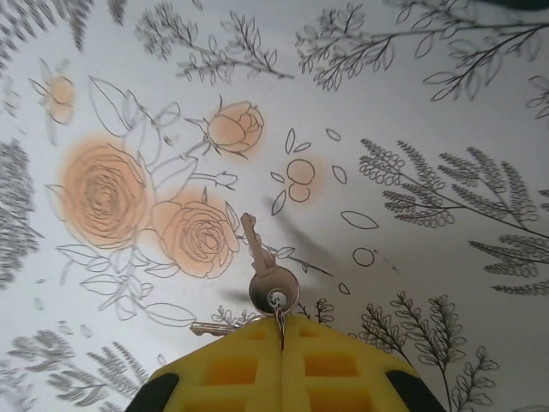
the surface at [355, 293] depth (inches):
4.0
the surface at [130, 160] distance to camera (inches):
4.8
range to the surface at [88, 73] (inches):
4.9
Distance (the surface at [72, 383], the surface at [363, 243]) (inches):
5.1
